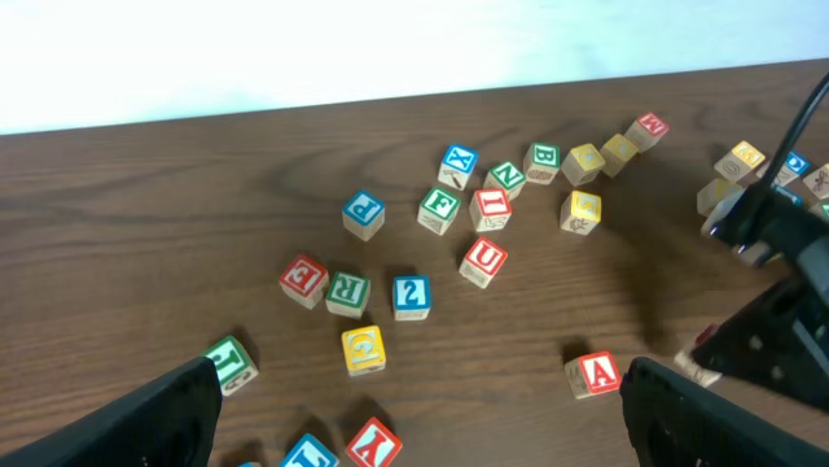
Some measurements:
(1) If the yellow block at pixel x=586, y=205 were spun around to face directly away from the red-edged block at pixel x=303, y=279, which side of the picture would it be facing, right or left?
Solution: Right.
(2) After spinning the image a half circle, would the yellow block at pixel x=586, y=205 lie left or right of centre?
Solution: Left.
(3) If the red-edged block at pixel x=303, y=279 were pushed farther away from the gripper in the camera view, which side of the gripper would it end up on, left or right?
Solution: Left.
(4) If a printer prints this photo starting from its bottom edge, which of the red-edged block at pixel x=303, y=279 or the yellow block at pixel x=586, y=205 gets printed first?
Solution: The red-edged block.
